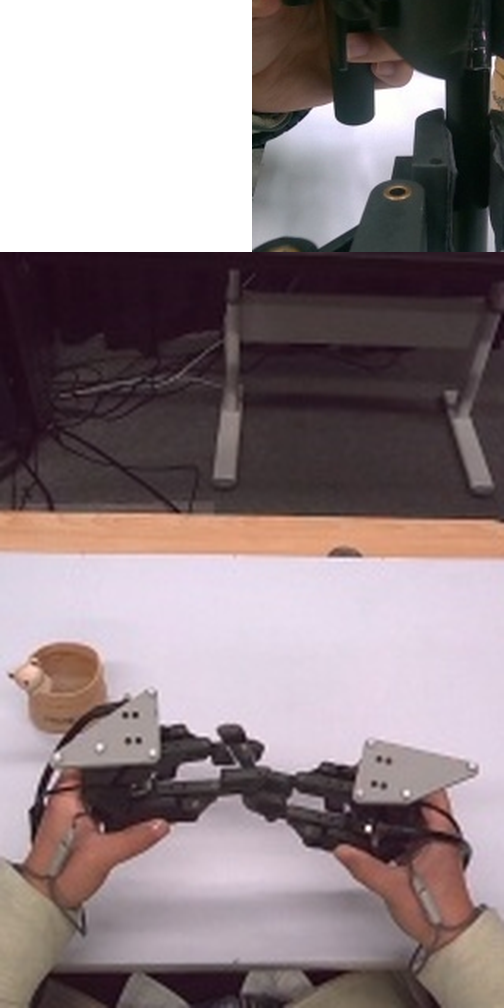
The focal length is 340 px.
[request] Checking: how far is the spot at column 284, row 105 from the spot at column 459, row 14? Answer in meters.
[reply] 0.180
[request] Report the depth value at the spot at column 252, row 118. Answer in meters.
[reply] 0.237
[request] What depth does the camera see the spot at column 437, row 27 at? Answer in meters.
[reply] 0.072
